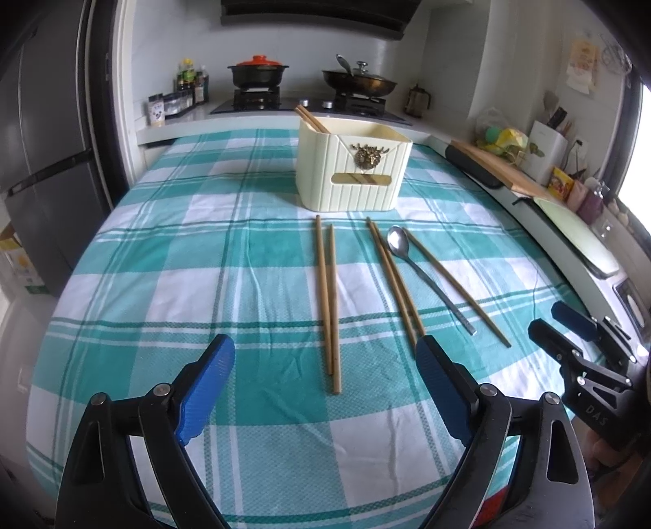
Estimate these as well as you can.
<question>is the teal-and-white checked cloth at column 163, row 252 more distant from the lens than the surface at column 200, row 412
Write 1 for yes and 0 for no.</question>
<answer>1</answer>
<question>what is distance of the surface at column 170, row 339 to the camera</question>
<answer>Depth: 0.202 m.</answer>
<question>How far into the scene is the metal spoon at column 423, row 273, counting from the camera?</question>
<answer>About 0.306 m.</answer>
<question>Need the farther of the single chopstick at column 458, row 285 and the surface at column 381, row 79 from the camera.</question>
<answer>I think the surface at column 381, row 79.</answer>
